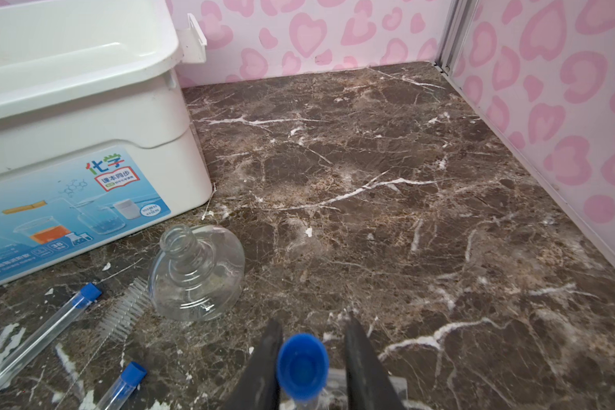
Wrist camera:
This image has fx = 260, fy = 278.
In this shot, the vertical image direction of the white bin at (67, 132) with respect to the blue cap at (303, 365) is up.
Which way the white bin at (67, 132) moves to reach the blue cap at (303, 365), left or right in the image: right.
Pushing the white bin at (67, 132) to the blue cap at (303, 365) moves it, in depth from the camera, closer
